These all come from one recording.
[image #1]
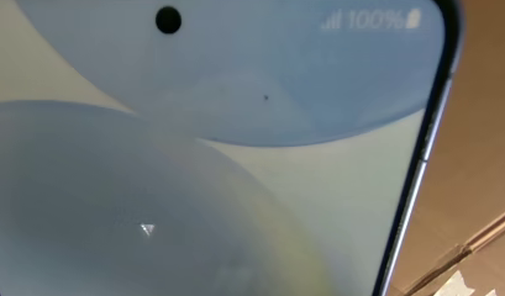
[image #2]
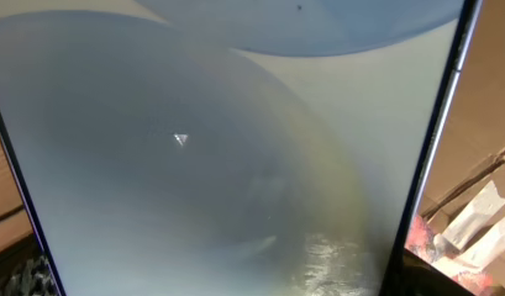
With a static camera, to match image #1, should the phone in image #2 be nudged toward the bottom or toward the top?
toward the bottom
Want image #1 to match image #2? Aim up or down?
down
